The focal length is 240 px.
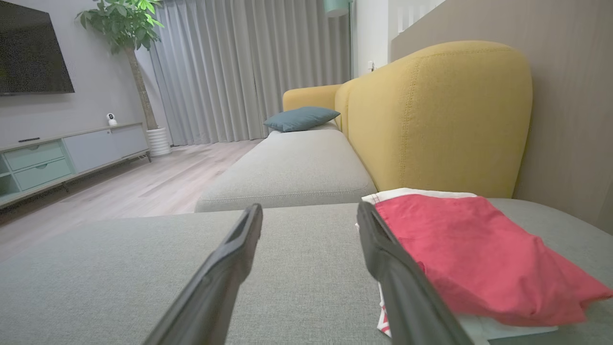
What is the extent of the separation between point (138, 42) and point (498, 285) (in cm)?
381.6

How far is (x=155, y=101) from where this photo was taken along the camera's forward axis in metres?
3.508

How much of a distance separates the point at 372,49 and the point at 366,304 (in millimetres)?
2426

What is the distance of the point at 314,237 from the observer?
13.93 inches

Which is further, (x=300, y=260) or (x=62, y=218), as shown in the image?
(x=62, y=218)

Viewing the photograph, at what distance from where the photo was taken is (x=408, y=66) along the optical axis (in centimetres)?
53.4

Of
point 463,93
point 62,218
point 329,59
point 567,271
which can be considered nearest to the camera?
point 567,271

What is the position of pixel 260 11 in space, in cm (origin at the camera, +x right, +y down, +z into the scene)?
(-64.9, -251.6, 323.1)

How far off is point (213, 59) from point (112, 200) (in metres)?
2.675

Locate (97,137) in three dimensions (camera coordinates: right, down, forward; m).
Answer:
(-2.003, -0.522, 2.199)

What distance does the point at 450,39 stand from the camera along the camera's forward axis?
85.7cm

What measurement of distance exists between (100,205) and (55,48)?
1729 millimetres

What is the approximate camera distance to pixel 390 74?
2.108 ft

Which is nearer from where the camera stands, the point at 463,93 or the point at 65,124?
the point at 463,93

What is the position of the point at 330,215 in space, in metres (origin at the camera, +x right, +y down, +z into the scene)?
(0.043, 0.044, 0.425)

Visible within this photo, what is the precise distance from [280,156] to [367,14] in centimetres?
212.2

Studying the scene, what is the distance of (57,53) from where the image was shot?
2.075m

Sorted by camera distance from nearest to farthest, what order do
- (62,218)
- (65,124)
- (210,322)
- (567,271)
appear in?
(210,322)
(567,271)
(62,218)
(65,124)

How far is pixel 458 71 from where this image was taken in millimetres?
482

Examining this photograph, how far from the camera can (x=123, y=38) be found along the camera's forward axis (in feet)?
8.750

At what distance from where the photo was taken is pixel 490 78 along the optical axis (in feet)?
1.561

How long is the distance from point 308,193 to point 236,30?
3.667m

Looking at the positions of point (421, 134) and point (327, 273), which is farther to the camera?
point (421, 134)
